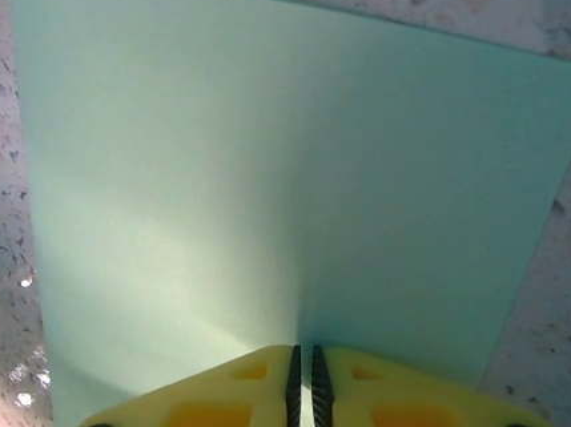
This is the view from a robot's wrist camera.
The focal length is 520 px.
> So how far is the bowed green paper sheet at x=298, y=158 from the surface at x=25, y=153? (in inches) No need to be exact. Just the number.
3
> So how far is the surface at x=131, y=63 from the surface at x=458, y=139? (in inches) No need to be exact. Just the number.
2
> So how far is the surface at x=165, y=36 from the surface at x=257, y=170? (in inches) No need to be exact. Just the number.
1
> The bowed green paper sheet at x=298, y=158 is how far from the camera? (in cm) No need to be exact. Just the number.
8
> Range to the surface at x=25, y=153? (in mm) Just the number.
115
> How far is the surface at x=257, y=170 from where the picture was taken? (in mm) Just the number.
85
